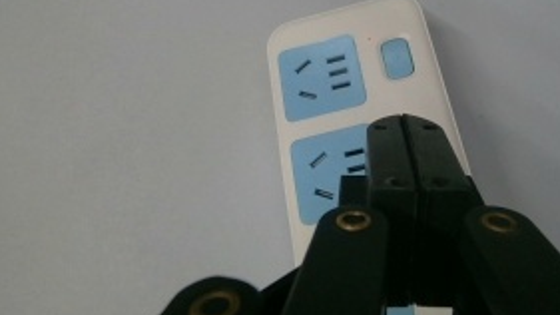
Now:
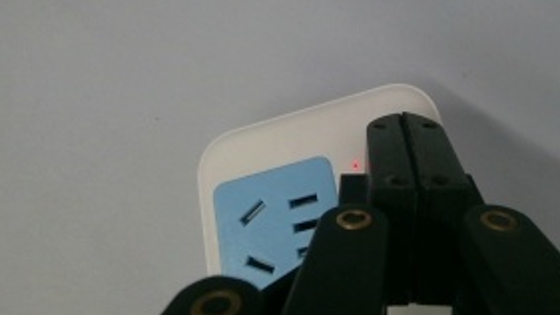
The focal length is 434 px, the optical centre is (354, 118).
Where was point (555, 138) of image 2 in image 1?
[498, 41]
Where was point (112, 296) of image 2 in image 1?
[195, 144]
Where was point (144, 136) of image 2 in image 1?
[218, 43]
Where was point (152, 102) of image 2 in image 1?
[224, 21]
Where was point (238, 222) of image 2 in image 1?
[294, 72]
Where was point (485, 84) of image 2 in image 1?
[454, 9]
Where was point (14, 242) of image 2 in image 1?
[122, 113]
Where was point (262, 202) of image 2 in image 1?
[309, 60]
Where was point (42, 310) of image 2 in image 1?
[144, 155]
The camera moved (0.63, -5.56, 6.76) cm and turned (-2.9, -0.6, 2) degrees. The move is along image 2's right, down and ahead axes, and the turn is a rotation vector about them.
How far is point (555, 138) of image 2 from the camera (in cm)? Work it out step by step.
In image 1: (498, 41)
Lens distortion: small
Corrected for the turn = (498, 41) rotated by (2.9, 0.6, -2) degrees = (501, 13)
Parallax in y = 13 - 138 = -125 px
Pixels from centre = 13 - 118 = -105 px
Depth = (focal length * move down - pixels from centre * move ahead) / parallax = (434 * (-5.56) - (-105) * 6.76) / (-125) = (-2413.04 - (-709.8)) / (-125) = -1703.24 / (-125) = 13.6 cm
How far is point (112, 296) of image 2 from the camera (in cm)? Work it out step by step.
In image 1: (195, 144)
Lens distortion: small
Corrected for the turn = (195, 144) rotated by (2.9, 0.6, -2) degrees = (201, 127)
Parallax in y = 127 - 296 = -169 px
Pixels from centre = 127 - 118 = 9 px
Depth = (focal length * move down - pixels from centre * move ahead) / parallax = (434 * (-5.56) - 9 * 6.76) / (-169) = (-2413.04 - 60.84) / (-169) = -2473.88 / (-169) = 14.6 cm
